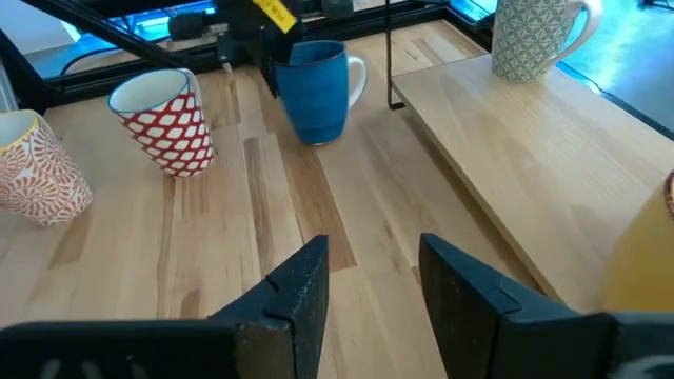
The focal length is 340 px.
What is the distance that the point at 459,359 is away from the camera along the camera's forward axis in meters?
0.08

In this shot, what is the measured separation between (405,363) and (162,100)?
0.37 meters

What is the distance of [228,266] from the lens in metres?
0.33

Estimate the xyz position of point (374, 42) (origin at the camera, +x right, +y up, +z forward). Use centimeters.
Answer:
(5.6, 26.5, 61.5)

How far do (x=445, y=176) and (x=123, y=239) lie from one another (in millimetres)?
355

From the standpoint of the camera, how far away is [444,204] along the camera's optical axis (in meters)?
0.35

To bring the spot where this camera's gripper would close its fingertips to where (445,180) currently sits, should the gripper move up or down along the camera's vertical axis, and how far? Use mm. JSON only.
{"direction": "up", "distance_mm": 29}

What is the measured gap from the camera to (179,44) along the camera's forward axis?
0.69 meters

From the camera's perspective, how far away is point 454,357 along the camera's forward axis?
8.0 cm

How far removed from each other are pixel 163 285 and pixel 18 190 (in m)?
0.18

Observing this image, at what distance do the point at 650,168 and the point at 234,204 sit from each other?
402mm

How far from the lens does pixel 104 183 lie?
0.43 metres

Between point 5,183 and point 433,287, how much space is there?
0.42 meters

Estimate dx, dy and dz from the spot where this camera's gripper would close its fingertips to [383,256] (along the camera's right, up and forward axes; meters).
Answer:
(0.027, -0.043, 0.210)

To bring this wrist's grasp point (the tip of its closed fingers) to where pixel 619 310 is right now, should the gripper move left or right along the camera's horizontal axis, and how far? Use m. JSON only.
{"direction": "right", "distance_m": 0.154}

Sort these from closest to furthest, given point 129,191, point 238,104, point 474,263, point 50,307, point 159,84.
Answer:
point 474,263 → point 50,307 → point 159,84 → point 129,191 → point 238,104

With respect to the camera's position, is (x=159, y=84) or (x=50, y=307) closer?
(x=50, y=307)

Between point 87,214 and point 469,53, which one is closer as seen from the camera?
point 87,214

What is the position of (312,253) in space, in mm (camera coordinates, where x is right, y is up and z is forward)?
(-8, -16, 88)

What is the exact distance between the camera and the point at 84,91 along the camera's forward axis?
0.57 meters

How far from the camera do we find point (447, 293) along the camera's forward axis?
0.08 meters

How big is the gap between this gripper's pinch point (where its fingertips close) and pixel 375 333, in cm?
19.0

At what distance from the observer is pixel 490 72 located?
0.43 meters

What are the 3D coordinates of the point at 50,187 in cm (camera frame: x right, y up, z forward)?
(-30.7, 0.2, 35.4)

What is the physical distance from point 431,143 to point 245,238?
0.24 metres

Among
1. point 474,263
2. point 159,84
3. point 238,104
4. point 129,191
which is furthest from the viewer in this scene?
point 238,104

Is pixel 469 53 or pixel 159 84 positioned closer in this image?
pixel 159 84
